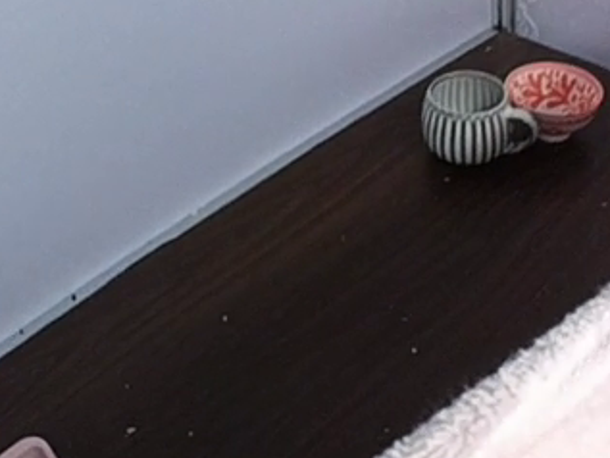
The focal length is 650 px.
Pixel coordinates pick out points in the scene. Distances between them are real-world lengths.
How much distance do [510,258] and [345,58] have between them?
1.116 feet

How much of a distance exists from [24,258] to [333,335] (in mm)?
326

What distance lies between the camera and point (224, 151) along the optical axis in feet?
2.400

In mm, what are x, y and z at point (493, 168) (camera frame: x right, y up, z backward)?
(208, 67, -691)

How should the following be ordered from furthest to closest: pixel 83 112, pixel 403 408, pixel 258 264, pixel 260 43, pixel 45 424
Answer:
1. pixel 260 43
2. pixel 258 264
3. pixel 83 112
4. pixel 45 424
5. pixel 403 408

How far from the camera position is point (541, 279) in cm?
56.6

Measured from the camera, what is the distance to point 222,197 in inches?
28.88

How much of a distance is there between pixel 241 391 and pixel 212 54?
0.349m

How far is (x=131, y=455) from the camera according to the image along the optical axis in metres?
0.507

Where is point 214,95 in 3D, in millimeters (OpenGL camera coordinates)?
(-98, 145, -689)

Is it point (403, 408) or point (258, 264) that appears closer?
point (403, 408)

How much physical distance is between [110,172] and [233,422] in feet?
0.953

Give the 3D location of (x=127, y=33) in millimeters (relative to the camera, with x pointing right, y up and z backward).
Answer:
(-170, 188, -590)

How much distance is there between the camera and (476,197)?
0.663 meters

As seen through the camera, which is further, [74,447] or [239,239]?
[239,239]

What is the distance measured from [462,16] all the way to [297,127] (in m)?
0.327

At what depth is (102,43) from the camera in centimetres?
57.7

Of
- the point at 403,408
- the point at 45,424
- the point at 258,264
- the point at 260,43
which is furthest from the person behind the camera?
the point at 260,43

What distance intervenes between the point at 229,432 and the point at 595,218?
408 mm

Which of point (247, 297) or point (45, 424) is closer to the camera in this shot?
point (45, 424)

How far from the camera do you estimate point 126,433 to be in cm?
52.2

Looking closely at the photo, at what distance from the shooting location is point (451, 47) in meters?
0.910

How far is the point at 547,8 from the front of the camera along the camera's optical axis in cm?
89.4
